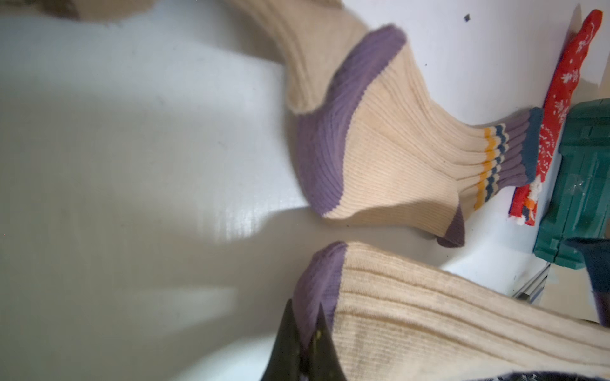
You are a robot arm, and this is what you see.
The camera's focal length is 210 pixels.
lateral correction for the bent diamond sock near x=380, y=298 (centimeters): 4.0 to the right
axial distance tip to the bent diamond sock near x=380, y=298 (centimeters): 1.3
